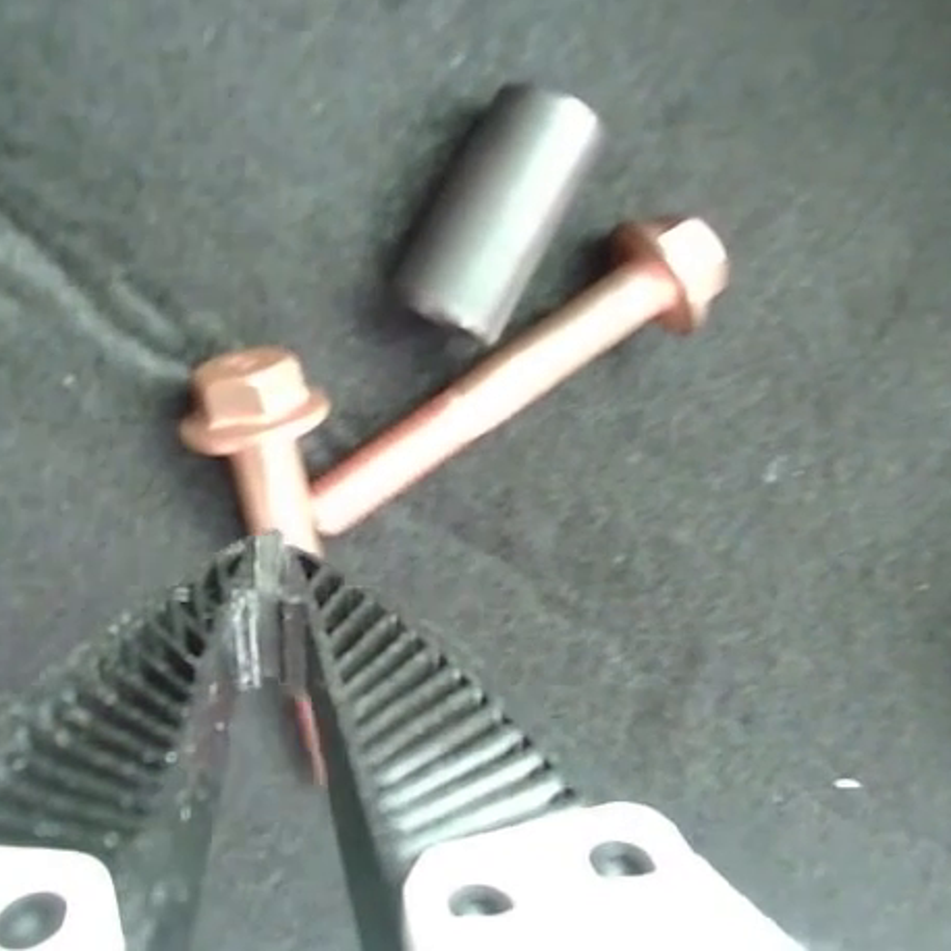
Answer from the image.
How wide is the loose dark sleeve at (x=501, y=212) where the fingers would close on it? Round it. roughly 2 centimetres
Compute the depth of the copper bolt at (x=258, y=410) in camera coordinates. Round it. roughly 13 centimetres
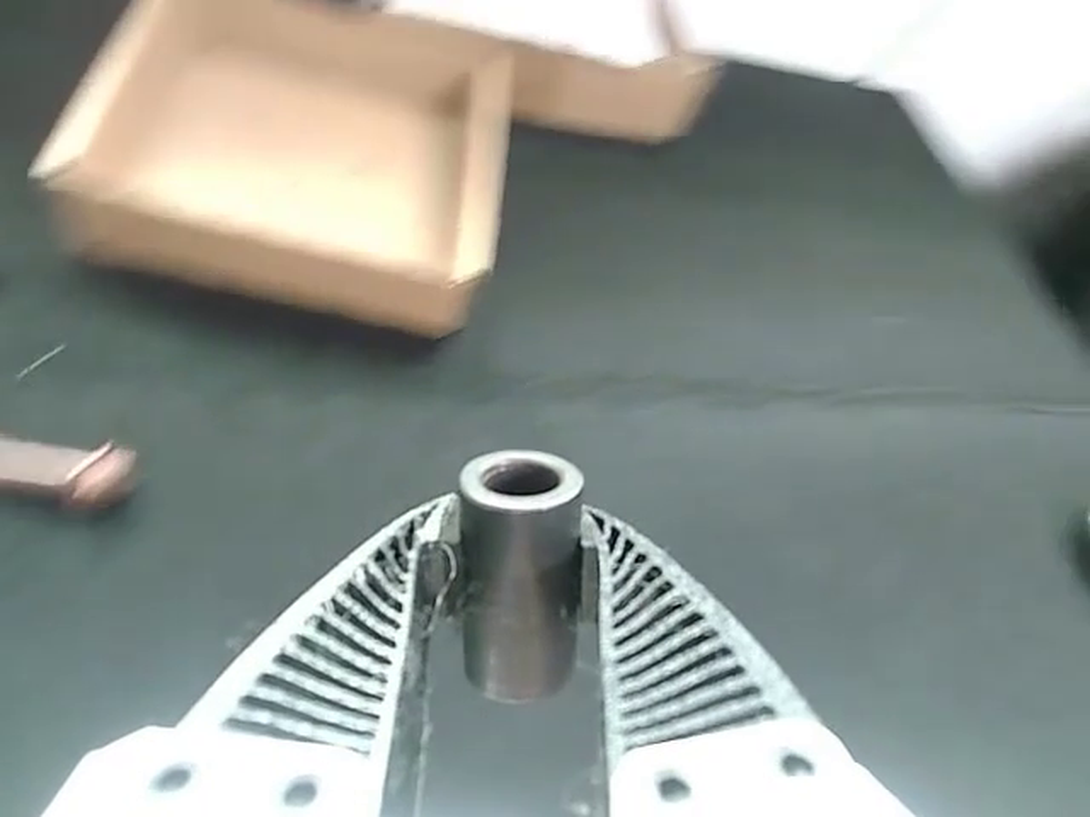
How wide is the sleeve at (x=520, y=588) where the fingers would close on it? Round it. roughly 2 centimetres
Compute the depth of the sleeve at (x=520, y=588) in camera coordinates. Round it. roughly 12 centimetres
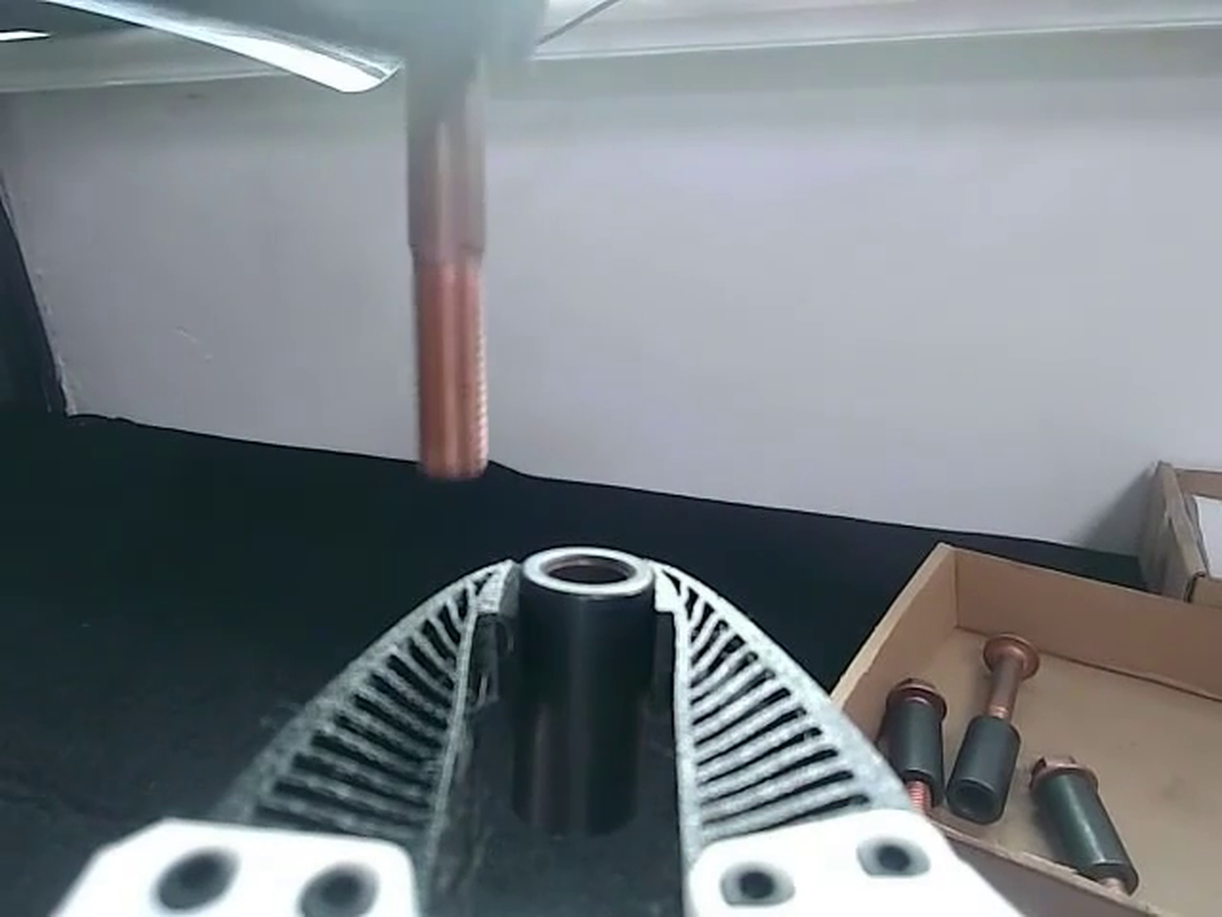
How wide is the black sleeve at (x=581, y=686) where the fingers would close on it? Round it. roughly 2 centimetres
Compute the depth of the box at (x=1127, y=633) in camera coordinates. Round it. roughly 35 centimetres
